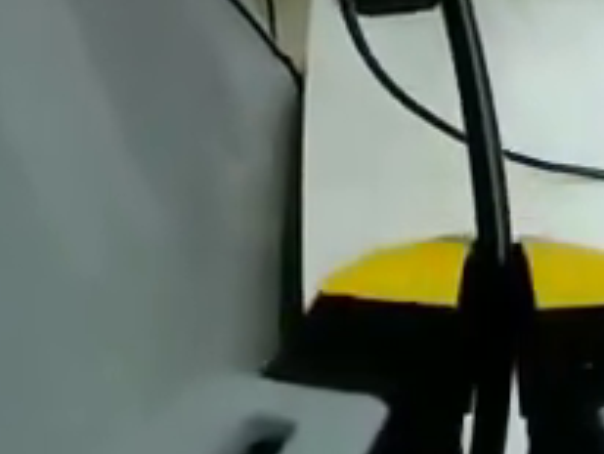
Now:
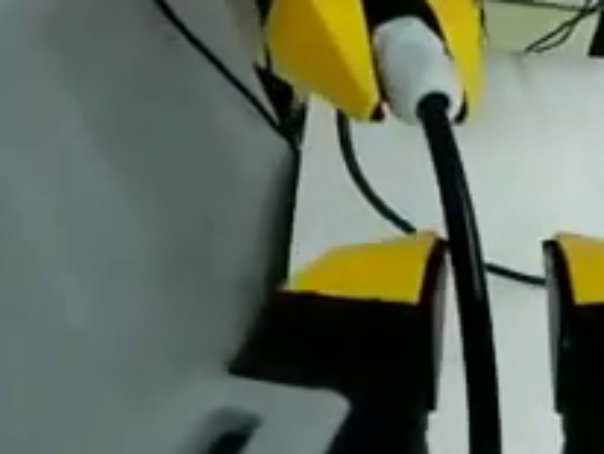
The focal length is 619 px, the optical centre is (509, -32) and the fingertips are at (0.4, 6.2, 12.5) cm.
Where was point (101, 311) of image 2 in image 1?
[101, 239]
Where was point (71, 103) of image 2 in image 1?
[72, 5]
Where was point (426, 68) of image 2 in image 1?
out of view
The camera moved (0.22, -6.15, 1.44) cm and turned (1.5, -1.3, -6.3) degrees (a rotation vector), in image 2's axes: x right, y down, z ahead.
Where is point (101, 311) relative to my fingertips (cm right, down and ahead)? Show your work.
In image 1: (101, 239)
Lens distortion: too large to triangulate
Estimated depth ≈ 20.7 cm
Right of the camera ≈ -18.9 cm
Down from the camera ≈ 15.9 cm
Offset = (right, down, depth) - fingertips = (-18.9, 15.9, 20.7) - (0.4, 6.2, 12.5) = (-19.3, 9.7, 8.2) cm
Would the fingertips close on that exact spot? no
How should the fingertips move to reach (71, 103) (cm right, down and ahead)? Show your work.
In image 1: (72, 5)
Lens distortion: too large to triangulate
Estimated depth ≈ 23.4 cm
Right of the camera ≈ -20.7 cm
Down from the camera ≈ 6.4 cm
Offset = (right, down, depth) - fingertips = (-20.7, 6.4, 23.4) - (0.4, 6.2, 12.5) = (-21.1, 0.2, 10.9) cm
Would the fingertips close on that exact spot? no
